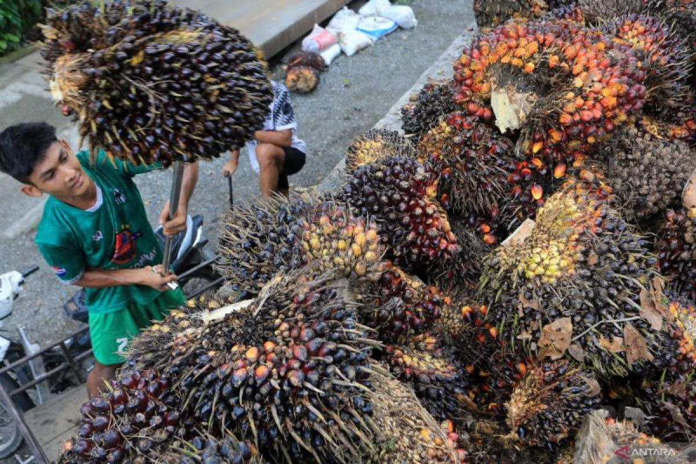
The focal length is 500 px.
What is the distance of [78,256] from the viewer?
263 centimetres

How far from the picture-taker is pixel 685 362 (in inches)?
69.7

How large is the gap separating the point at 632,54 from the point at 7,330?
402 cm

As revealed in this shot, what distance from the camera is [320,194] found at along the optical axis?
2004mm

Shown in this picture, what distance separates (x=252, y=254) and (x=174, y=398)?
0.57m

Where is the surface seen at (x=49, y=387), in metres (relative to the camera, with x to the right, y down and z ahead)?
(-2.15, 1.12, 3.58)

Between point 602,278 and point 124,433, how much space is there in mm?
1574

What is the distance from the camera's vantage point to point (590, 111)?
1930 millimetres

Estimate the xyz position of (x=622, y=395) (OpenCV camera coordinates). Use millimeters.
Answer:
(1044, 622, 1892)

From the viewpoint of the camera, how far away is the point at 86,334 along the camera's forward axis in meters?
3.68

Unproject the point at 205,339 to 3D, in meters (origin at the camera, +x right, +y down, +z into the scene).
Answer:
(-0.38, 0.29, 1.33)

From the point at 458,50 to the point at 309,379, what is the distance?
11.9 ft

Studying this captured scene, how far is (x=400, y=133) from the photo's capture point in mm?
2578

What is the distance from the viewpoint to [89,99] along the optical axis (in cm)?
129

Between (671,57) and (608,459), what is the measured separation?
6.04 ft

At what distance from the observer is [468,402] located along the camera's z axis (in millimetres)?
1834

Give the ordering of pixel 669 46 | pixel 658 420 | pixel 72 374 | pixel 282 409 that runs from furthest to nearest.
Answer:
pixel 72 374
pixel 669 46
pixel 658 420
pixel 282 409

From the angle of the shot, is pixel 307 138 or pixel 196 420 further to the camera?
pixel 307 138

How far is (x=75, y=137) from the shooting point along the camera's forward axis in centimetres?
589

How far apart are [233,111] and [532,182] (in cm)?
131

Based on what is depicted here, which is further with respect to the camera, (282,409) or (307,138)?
(307,138)

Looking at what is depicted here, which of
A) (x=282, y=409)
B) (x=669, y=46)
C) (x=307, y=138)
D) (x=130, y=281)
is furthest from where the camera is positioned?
(x=307, y=138)

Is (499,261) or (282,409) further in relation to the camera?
(499,261)
